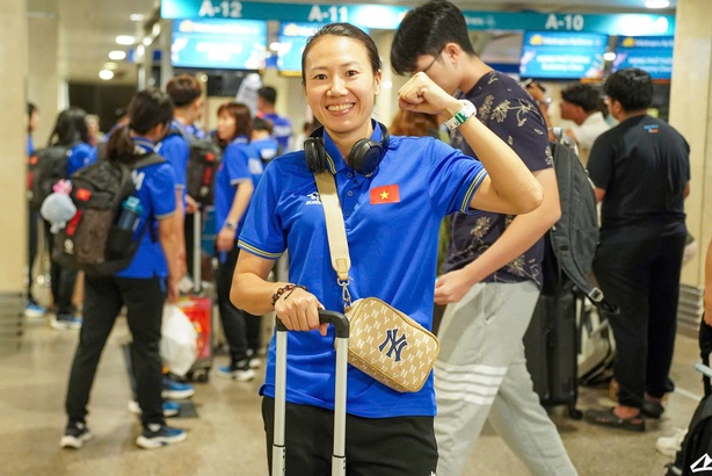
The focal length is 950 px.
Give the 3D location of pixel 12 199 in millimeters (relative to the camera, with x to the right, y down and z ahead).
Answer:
(-2408, -272, 6659)

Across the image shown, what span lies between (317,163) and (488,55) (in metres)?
12.3

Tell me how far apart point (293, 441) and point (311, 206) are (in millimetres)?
515

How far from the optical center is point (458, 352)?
2990 millimetres

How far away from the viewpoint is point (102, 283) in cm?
457

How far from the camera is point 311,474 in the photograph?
2072mm

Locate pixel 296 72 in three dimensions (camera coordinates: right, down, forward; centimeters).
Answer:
(-71, -197, 1130)

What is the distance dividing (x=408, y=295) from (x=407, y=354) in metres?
0.13

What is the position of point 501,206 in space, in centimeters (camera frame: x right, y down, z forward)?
(32, -7, 206)

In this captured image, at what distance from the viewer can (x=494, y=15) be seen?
10754mm

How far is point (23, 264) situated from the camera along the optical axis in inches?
266

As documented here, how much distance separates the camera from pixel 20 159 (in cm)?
667

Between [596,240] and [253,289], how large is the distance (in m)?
1.84

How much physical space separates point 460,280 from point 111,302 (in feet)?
7.91

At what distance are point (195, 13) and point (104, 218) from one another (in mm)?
6227

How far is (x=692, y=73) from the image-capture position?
6.63 m

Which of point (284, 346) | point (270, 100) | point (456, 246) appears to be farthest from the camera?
point (270, 100)

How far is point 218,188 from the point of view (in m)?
6.30

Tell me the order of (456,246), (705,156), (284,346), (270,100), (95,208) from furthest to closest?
(270,100) > (705,156) > (95,208) > (456,246) > (284,346)

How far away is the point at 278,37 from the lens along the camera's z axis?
11.1 m

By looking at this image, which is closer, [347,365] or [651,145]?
[347,365]

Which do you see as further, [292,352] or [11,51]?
[11,51]

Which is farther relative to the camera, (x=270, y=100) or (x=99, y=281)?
(x=270, y=100)
